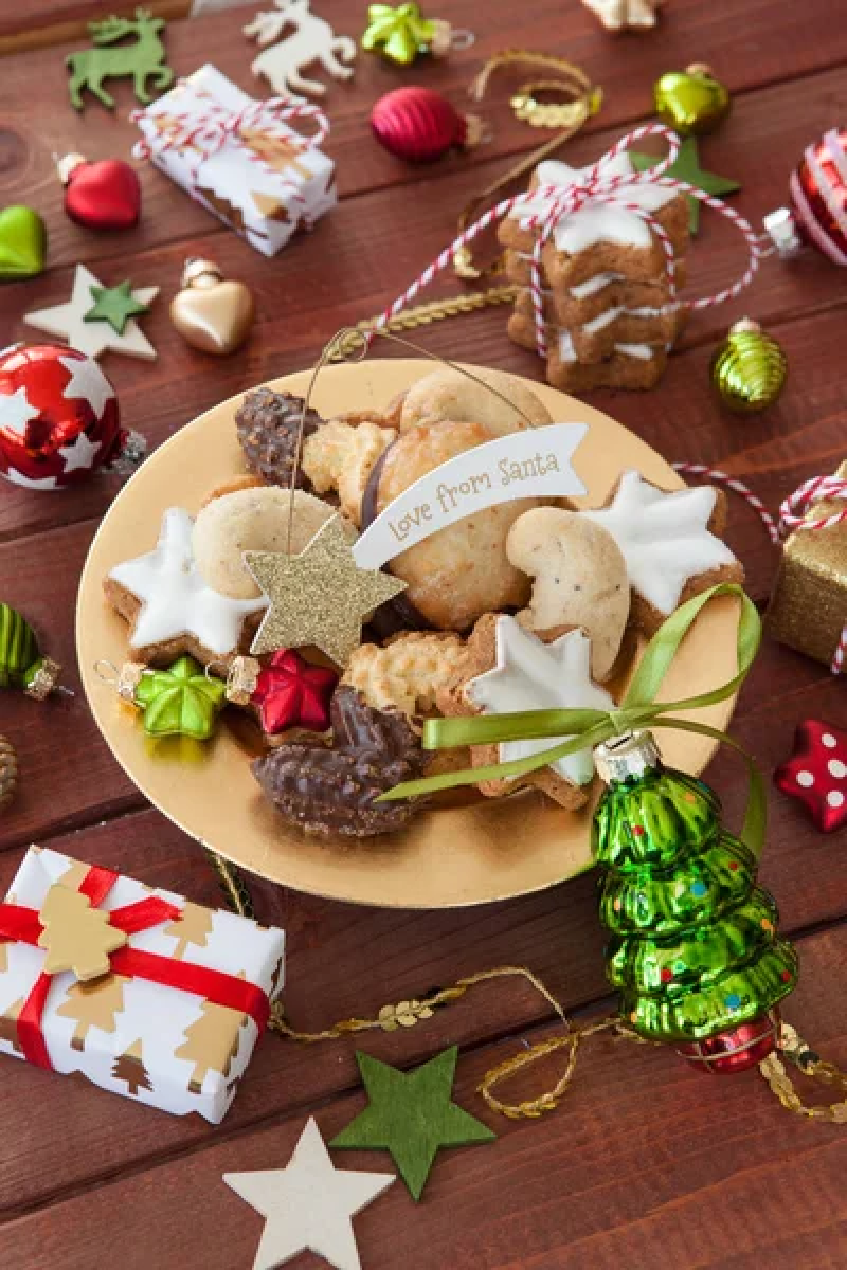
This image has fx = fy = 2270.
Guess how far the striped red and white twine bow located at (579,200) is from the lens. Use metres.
0.930 metres.

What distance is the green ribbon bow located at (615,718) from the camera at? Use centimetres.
76.7 centimetres.

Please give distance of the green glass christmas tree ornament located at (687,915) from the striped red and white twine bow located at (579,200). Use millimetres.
319 millimetres.

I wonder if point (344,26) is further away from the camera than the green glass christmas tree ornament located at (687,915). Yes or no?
Yes.

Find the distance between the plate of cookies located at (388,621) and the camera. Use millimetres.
851 millimetres.

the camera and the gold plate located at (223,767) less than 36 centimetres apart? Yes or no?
No.

